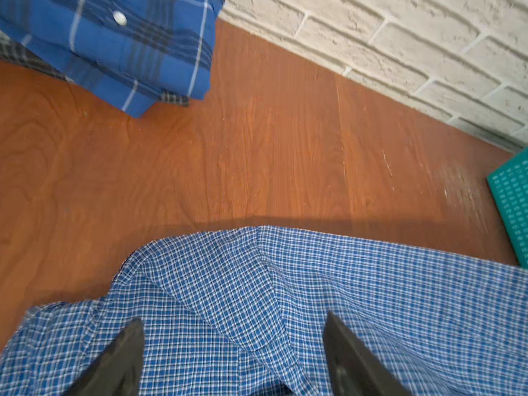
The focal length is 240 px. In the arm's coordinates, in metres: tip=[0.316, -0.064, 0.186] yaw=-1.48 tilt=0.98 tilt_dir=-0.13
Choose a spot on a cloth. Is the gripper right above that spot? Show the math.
Cloth: at (58, 9)
Going straight down, the gripper lands at: (181, 325)
Error right in the picture ~ -0.148 m
Error up in the picture ~ 0.247 m
Picture right, in the arm's axes = (cos(yaw), sin(yaw)) = (cos(-1.48), sin(-1.48)) = (0.091, -0.996)
Picture up, in the arm's axes = (-sin(yaw), cos(yaw)) = (0.996, 0.091)
Move = error right * picture right + error up * picture up = -0.148 * (0.091, -0.996) + 0.247 * (0.996, 0.091) = (0.233, 0.170) m
Target = tip + move = (0.316, -0.064) + (0.233, 0.170) = (0.549, 0.106) m
Length of the move = sqrt(0.233**2 + 0.170**2) = 0.288 m
Lined up (within 0.02 m)? 0.288 >= 0.02, so no
